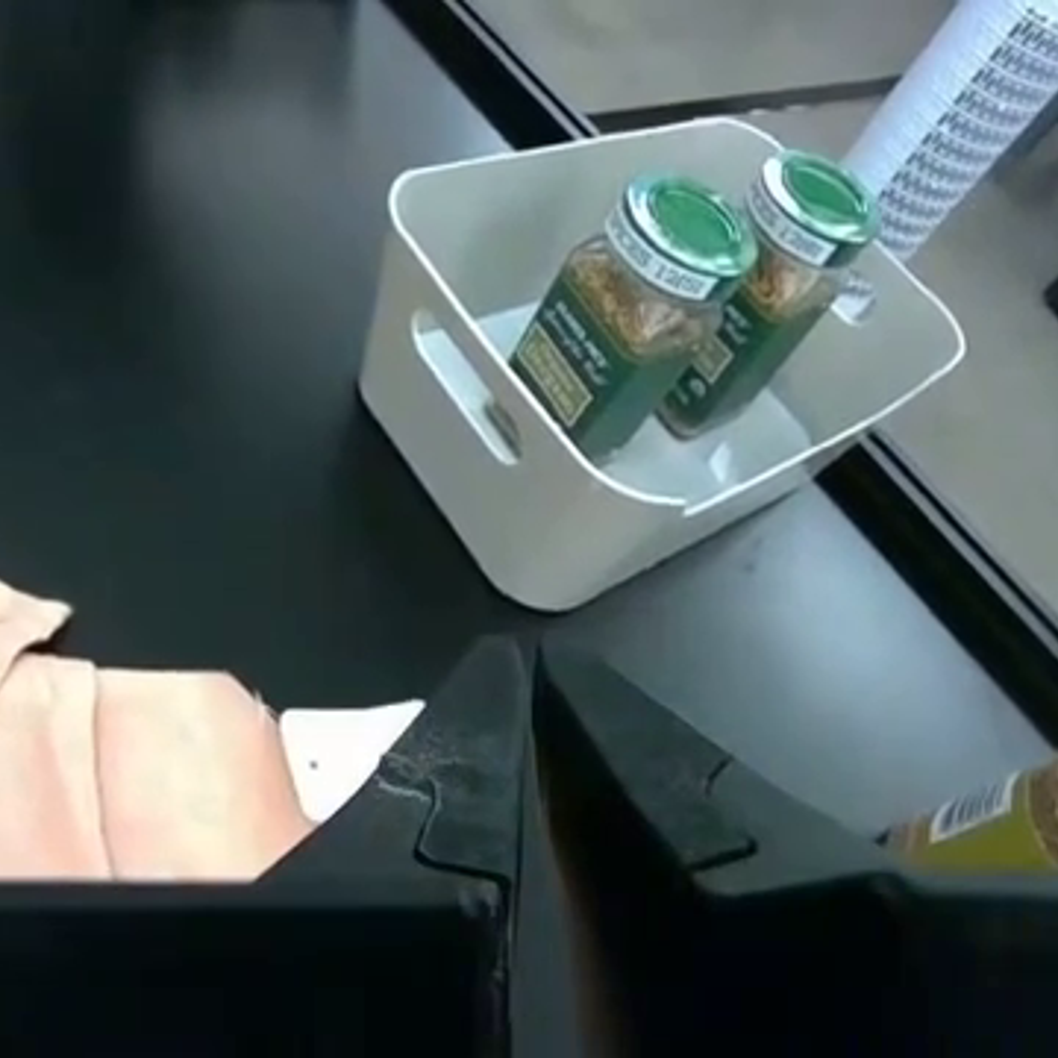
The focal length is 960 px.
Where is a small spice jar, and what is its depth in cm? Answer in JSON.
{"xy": [645, 283], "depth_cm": 28.5}
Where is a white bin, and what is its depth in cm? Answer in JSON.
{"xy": [565, 524], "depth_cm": 28.0}
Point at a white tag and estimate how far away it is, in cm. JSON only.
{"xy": [336, 739], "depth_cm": 27.5}
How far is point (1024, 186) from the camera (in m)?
2.69
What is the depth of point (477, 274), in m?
0.37
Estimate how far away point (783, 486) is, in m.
0.36
